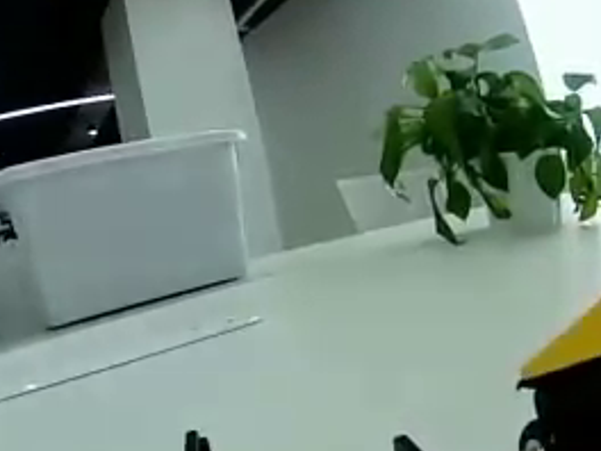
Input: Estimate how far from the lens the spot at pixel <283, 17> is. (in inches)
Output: Around 144.8 in.
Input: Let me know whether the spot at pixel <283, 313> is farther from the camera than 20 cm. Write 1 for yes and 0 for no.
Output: 1
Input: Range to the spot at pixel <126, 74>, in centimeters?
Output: 292.5 cm from the camera.
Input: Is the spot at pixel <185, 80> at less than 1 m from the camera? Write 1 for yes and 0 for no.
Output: 0
